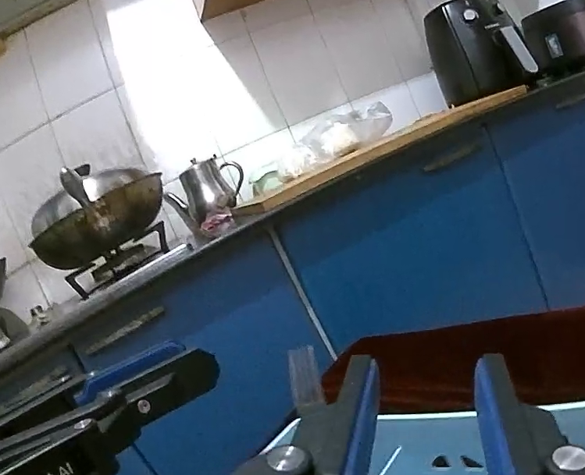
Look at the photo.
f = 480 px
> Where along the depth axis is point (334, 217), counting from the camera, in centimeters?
Approximately 79.2 centimeters.
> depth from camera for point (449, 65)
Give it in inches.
I'd say 45.5 inches.
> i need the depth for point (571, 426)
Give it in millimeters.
The depth is 165 millimeters.
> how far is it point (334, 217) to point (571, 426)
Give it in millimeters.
approx 639 millimeters
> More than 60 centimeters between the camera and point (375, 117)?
Yes
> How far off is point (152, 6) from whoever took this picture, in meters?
1.181 meters from the camera.
